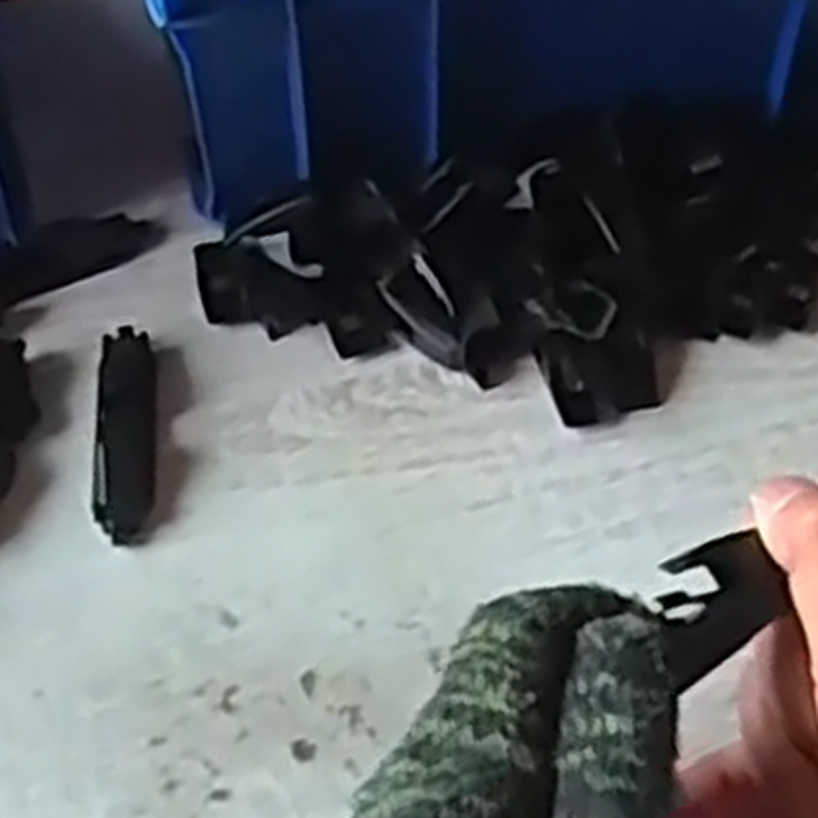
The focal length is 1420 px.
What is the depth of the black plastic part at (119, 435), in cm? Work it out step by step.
Edges: (129, 326), (119, 545)
Physical span ~ 7.4 cm
Apparent span = sqrt((129 - 119)**2 + (545 - 326)**2) = 219 px
Depth = focal length * physical span / apparent span = 1420 * 7.4 / 219 = 48.0 cm
